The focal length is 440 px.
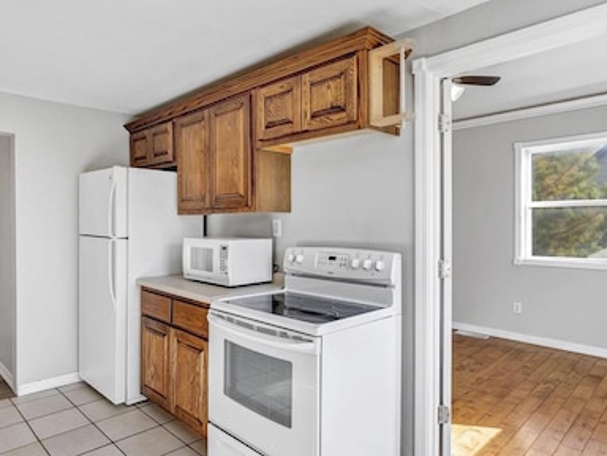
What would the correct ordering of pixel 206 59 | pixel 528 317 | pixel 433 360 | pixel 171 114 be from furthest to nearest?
pixel 528 317, pixel 171 114, pixel 206 59, pixel 433 360

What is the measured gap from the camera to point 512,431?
117 inches

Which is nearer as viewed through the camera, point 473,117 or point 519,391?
point 519,391

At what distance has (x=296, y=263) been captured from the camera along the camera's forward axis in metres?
2.64

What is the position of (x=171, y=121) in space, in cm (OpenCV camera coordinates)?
(-104, -83, 337)

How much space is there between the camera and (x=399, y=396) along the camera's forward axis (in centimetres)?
233

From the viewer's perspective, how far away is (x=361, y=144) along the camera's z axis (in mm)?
2540

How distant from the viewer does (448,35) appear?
2.21 m

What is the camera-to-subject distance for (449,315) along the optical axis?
2393mm

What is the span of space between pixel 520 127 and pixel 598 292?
1.80 metres

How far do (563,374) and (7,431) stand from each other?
4.35 m

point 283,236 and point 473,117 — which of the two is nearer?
point 283,236

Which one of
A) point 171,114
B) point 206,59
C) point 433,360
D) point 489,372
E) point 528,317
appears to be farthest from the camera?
point 528,317

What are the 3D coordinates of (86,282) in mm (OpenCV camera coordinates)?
(-1750, 436, 3402)

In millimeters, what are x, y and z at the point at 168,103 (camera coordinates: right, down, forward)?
(-1166, -1062, 3681)

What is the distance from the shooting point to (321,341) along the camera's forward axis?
6.01ft

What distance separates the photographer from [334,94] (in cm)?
229

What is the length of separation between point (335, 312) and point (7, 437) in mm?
2248

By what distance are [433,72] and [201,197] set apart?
5.67 ft

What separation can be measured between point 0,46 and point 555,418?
4241 millimetres

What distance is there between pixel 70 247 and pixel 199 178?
1.35m

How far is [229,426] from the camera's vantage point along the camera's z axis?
2.24 metres

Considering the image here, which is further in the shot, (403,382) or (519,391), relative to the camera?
(519,391)
